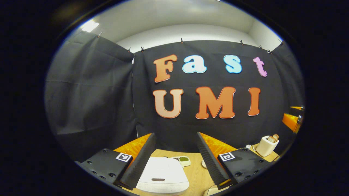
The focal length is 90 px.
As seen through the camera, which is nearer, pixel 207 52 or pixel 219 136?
pixel 219 136

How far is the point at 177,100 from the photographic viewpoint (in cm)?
86.1

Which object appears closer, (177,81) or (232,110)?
(232,110)

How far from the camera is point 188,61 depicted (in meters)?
0.856

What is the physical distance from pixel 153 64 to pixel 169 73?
0.963 ft

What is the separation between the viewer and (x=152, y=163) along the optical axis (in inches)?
14.46

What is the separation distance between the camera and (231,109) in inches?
25.38

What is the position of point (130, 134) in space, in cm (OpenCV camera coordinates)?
(-54.8, 50.7, 90.2)

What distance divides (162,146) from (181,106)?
2.035 ft

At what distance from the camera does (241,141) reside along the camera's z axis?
54.1cm

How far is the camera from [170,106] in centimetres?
89.2

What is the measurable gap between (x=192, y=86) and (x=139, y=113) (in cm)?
76.4

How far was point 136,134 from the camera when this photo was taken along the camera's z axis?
3.340ft

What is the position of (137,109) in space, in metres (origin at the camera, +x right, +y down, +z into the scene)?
(-0.482, 0.140, 1.060)

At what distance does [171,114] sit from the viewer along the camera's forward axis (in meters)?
0.885

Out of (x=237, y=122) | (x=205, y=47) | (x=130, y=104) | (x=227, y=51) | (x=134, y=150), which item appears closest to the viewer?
(x=134, y=150)

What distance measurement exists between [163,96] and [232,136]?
2.775 ft
